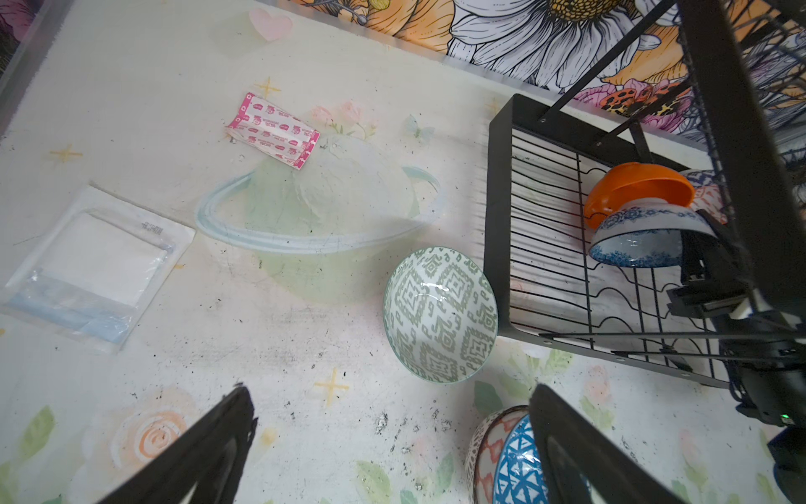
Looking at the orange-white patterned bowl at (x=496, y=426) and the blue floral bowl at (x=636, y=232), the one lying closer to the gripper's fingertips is the orange-white patterned bowl.
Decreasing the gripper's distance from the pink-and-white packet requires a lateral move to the left.
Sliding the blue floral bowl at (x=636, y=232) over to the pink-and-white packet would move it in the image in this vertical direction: up.
